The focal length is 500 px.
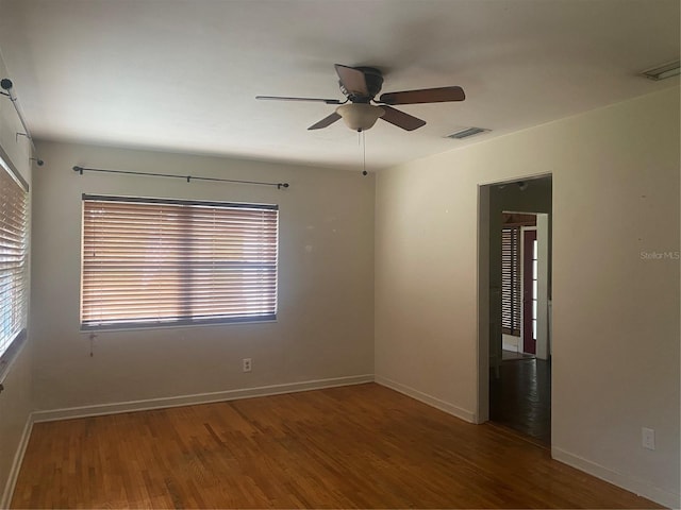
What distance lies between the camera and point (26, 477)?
123 inches

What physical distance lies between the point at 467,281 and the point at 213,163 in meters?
2.67

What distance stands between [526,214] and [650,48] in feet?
16.0

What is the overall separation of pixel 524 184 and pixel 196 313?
3.84m

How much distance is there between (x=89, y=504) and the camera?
2.82m

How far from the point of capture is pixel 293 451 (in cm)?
362

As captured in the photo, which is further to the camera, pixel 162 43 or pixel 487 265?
pixel 487 265

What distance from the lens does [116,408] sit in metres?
4.44

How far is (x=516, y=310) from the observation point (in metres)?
7.54

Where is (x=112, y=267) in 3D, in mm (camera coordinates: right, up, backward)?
(-2056, -110, -4469)

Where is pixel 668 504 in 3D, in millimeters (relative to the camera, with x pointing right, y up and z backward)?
(1854, -1409, -2803)

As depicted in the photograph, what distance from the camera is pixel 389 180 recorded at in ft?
17.9

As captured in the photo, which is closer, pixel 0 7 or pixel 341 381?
pixel 0 7

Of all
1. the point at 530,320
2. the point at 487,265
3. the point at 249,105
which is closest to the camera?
the point at 249,105

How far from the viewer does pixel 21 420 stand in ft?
11.6

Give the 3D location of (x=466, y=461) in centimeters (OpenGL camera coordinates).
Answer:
(88, -144, -346)

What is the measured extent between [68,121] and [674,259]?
4.10 metres

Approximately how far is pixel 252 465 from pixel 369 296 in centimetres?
266

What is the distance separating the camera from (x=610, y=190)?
126 inches

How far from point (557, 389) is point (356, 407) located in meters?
1.89

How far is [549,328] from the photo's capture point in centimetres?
691

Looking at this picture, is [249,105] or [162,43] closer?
[162,43]

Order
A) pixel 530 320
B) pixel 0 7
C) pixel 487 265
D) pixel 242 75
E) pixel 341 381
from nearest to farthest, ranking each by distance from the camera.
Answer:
pixel 0 7
pixel 242 75
pixel 487 265
pixel 341 381
pixel 530 320
